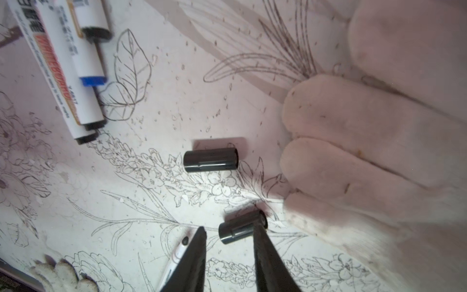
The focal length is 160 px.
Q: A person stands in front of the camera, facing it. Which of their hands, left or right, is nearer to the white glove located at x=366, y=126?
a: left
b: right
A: a: left
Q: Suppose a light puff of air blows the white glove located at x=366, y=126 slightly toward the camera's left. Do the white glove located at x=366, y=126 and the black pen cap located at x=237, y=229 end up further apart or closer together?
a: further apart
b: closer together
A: b: closer together
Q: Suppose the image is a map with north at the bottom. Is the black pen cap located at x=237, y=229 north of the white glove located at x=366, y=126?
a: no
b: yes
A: b: yes
